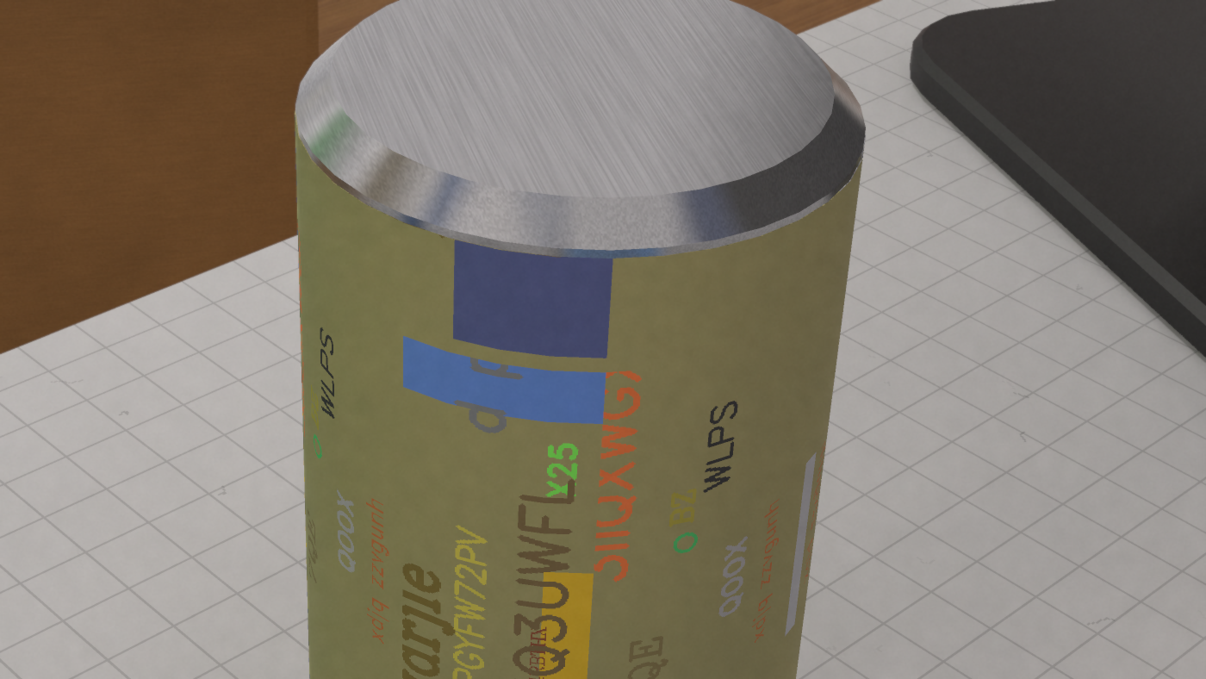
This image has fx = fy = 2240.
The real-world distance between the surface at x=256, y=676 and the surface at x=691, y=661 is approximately 4.1 in.
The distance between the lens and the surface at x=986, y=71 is 20.6 in.
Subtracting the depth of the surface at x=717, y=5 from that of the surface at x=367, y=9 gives 69.9 in.
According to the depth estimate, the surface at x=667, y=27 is 10.6 in from the camera.
